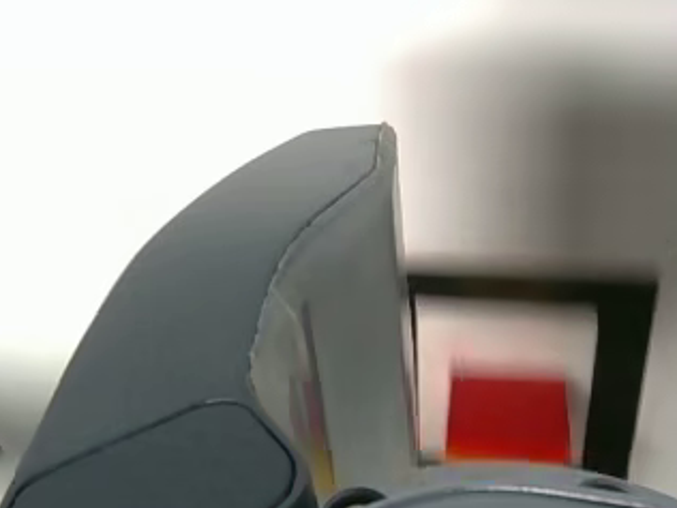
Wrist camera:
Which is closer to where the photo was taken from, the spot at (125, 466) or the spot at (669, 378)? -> spot at (125, 466)
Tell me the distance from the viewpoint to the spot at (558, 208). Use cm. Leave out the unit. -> 25.9
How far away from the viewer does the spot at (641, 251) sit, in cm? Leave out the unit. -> 26.2
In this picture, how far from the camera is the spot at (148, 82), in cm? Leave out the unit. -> 26.2
